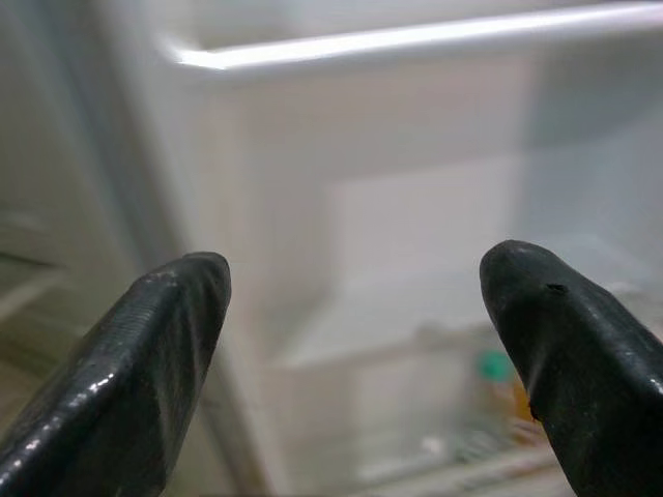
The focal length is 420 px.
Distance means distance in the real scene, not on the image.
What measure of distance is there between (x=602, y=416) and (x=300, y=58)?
17.4cm

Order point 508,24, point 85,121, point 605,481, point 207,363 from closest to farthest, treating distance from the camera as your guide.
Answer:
1. point 605,481
2. point 207,363
3. point 508,24
4. point 85,121

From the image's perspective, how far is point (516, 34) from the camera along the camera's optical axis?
0.20 metres

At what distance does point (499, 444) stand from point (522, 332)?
17.48 inches

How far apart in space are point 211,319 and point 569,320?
69mm

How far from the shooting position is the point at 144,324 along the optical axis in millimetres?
64

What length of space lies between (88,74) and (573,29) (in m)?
0.26

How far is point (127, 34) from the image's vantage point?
0.18m

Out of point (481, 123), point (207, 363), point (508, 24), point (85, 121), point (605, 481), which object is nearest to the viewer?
point (605, 481)

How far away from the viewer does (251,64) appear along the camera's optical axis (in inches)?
7.20

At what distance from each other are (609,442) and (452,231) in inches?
11.04

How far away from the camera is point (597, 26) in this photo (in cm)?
21.2

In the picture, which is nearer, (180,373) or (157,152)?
(180,373)

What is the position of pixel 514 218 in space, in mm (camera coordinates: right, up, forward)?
(146, 23, 339)

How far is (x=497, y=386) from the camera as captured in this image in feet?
1.40

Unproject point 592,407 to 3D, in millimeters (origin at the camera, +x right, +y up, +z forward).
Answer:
(40, -25, 64)

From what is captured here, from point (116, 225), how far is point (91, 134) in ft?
0.22

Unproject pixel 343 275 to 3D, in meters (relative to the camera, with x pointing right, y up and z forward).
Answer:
(0.007, -0.023, 0.340)

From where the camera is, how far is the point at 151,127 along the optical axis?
0.20 metres

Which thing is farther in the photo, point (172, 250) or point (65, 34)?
point (172, 250)

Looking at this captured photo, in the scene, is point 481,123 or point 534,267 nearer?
point 534,267

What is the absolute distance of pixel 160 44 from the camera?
0.16 metres

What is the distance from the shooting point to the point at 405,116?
27.1 centimetres
